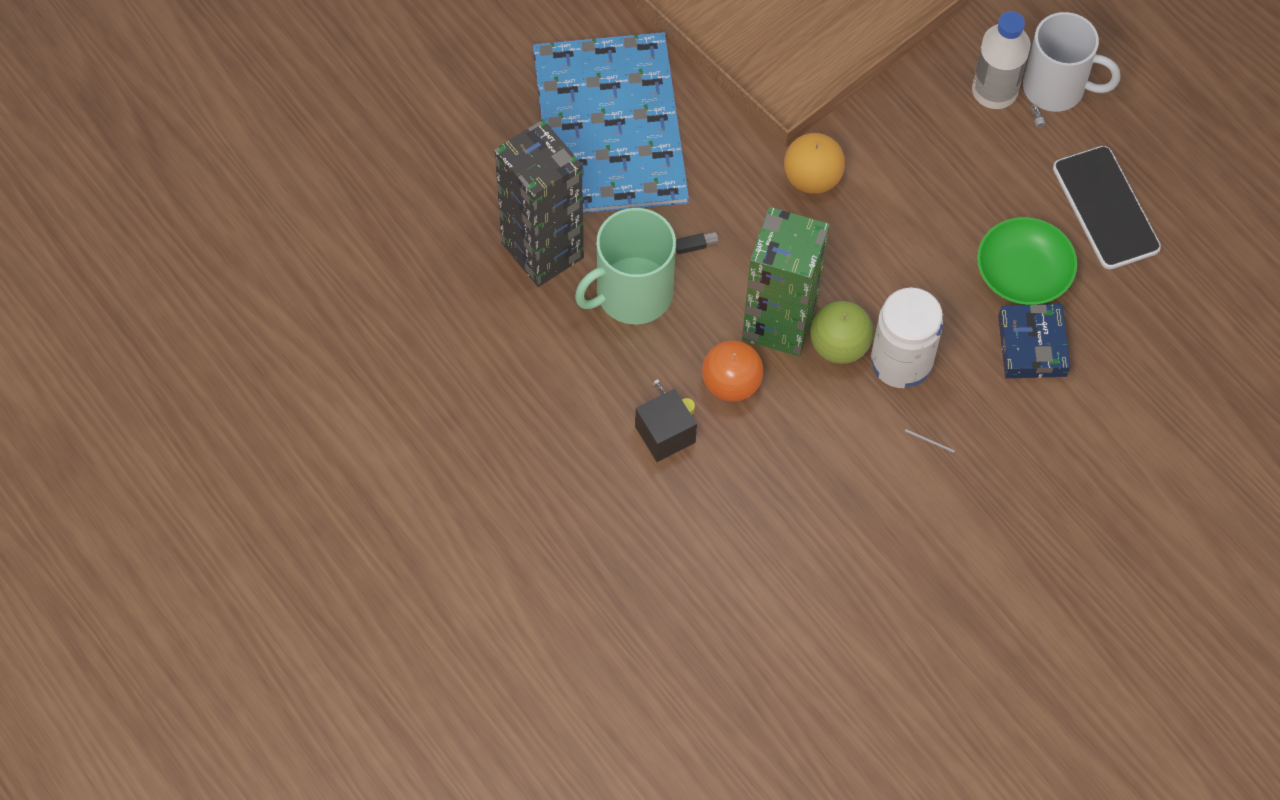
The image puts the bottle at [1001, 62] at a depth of 3.06 metres.
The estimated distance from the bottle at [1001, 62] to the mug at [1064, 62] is 0.15 metres.
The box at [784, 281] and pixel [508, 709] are 0.56 metres apart.
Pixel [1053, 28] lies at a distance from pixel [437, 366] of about 0.85 metres.
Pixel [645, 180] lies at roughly 3.08 metres from the camera.
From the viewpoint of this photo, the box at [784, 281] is 2.85 metres away.
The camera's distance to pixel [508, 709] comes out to 2.81 metres.
